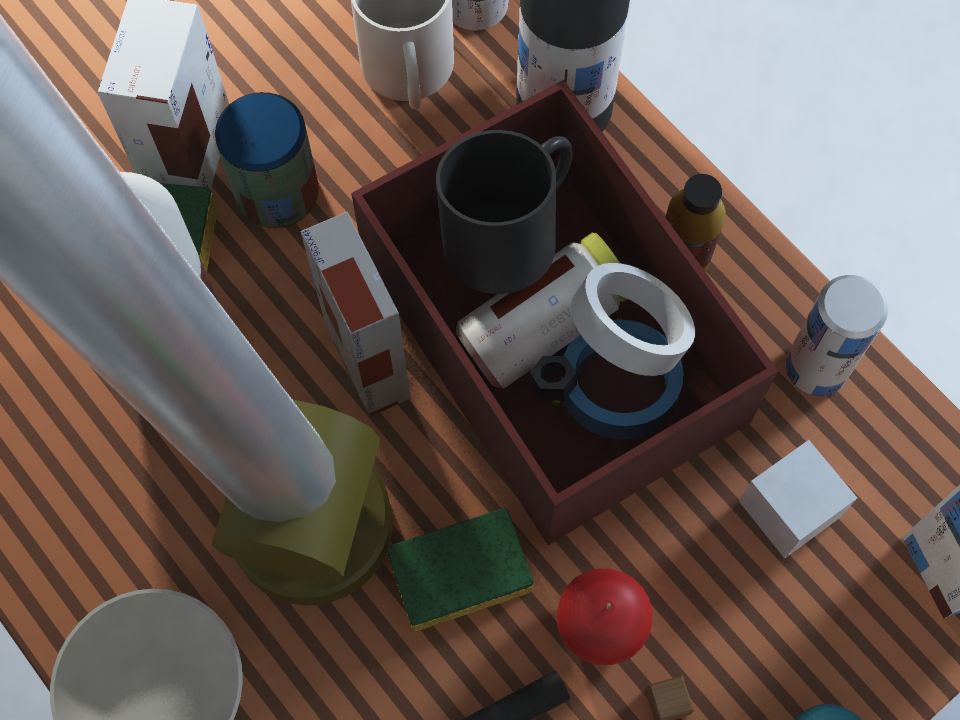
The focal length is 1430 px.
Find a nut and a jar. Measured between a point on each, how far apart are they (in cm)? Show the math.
Nut: at (550, 368), depth ≈ 115.2 cm
Jar: at (534, 315), depth ≈ 113.5 cm
Offset in the image plane ≈ 4.4 cm
Depth offset = 115.2 − 113.5 = 1.7 cm
Total distance = √(offset in the image plane² + depth offset²) = √(4.4² + 1.7²) = 4.7 cm
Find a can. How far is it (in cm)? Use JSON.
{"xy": [267, 159], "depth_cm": 115.6}
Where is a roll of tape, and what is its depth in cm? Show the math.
Location: (615, 338)
Edges: (582, 284), (682, 355)
Size in the image = √((682 − 582)² + (355 − 284)²) = 123 px
True size ≈ 9.2 cm
Distance = focal length × true size / size in the image = 1430 × 9.2 / 123 = 107.0 cm
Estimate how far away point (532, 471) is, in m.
1.050
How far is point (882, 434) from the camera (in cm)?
118.4
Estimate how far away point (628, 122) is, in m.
1.294
